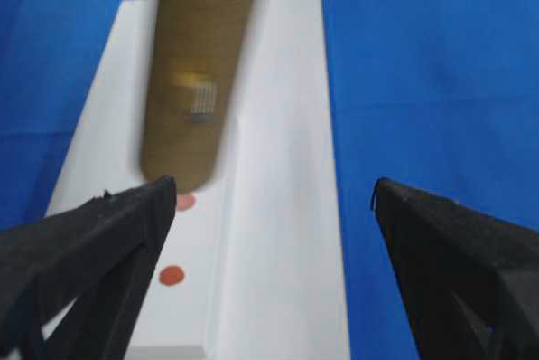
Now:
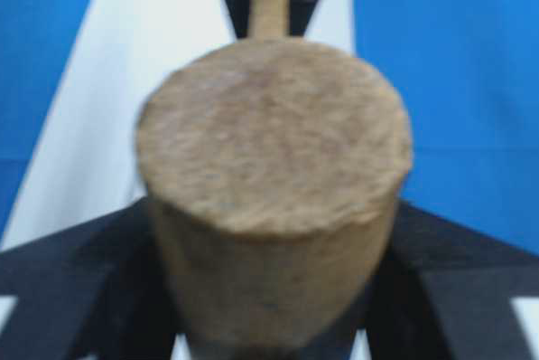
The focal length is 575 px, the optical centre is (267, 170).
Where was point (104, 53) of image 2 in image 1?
[129, 51]
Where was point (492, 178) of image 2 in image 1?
[436, 119]
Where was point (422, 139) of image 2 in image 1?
[381, 96]
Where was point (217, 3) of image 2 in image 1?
hidden
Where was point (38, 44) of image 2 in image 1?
[75, 48]
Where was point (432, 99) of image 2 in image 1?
[389, 69]
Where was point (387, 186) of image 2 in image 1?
moved
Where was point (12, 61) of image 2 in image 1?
[55, 61]
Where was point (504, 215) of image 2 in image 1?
[445, 143]
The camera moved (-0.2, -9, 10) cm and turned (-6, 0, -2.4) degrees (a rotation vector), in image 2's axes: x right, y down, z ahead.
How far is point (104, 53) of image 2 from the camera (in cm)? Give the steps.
In image 1: (129, 51)
Lens distortion: small
Without the rotation = (129, 51) rotated by (6, 0, 2.4) degrees = (132, -19)
Shift in y = -19 − 53 = -72 px
Pixels from centre = -19 − 170 = -189 px
Depth = (focal length × move down − pixels from centre × move ahead) / shift = (575 × (-9) − (-189) × 10) / (-72) = (-5175 − (-1890)) / (-72) = -3285 / (-72) = 45.6 cm
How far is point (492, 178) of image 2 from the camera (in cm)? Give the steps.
In image 1: (436, 119)
Lens distortion: small
Without the rotation = (436, 119) rotated by (6, 0, 2.4) degrees = (442, 65)
Shift in y = 65 − 178 = -113 px
Pixels from centre = 65 − 170 = -105 px
Depth = (focal length × move down − pixels from centre × move ahead) / shift = (575 × (-9) − (-105) × 10) / (-113) = (-5175 − (-1050)) / (-113) = -4125 / (-113) = 36.5 cm
